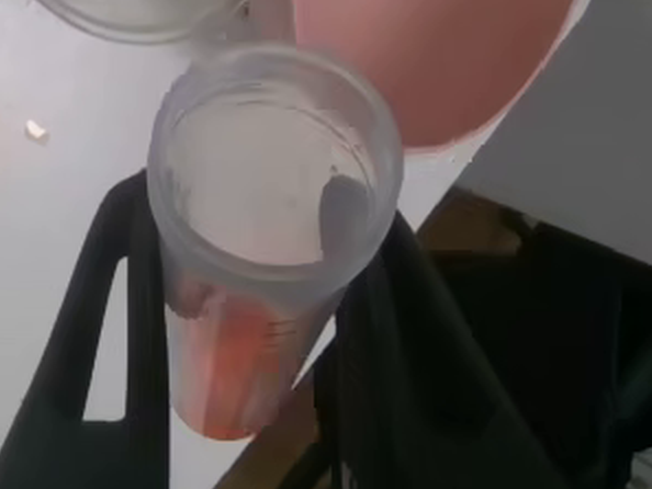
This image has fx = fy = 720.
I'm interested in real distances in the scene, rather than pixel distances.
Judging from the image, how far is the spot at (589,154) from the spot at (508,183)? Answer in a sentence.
Taking depth into account, the spot at (589,154) and the spot at (508,183) are 6.7 inches apart.
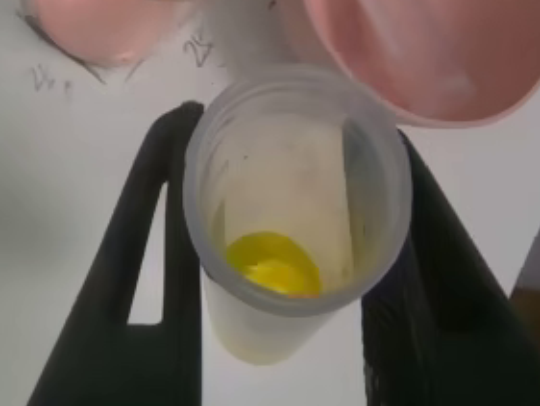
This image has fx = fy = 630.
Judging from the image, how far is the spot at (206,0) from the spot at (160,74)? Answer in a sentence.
Taking depth into account, the spot at (206,0) and the spot at (160,74) are 1.8 inches apart.
